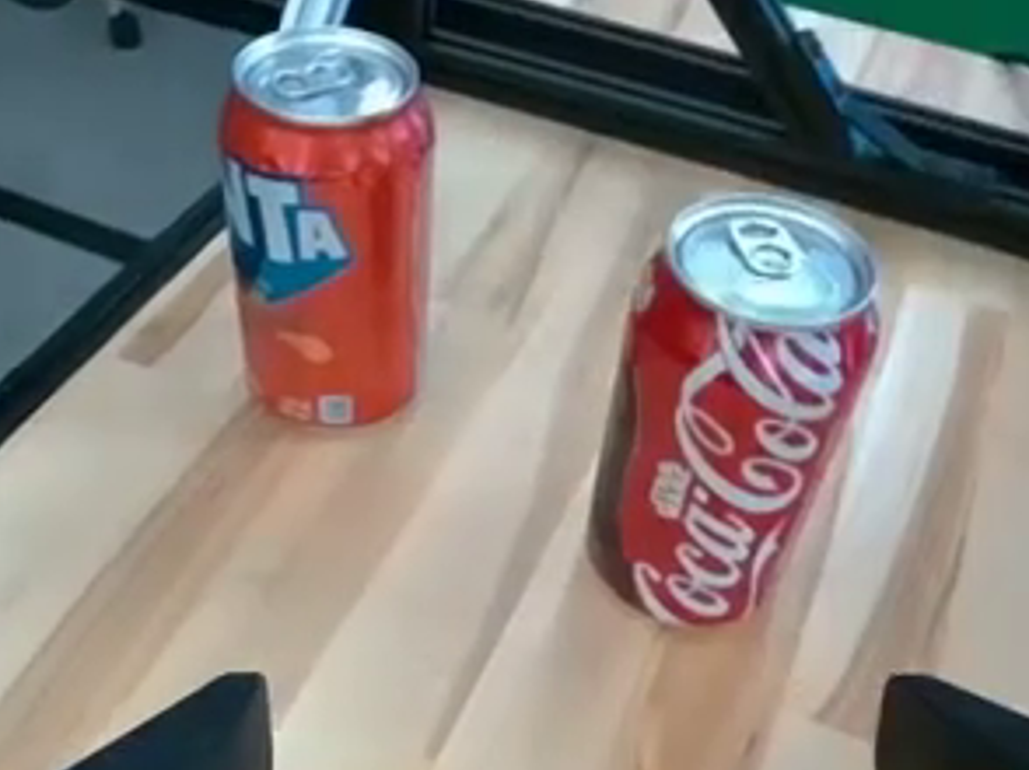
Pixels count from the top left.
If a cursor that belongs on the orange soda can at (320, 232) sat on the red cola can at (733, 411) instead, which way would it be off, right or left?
right
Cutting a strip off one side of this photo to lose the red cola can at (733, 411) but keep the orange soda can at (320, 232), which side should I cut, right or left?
right
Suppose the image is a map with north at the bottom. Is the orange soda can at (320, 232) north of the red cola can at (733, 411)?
no
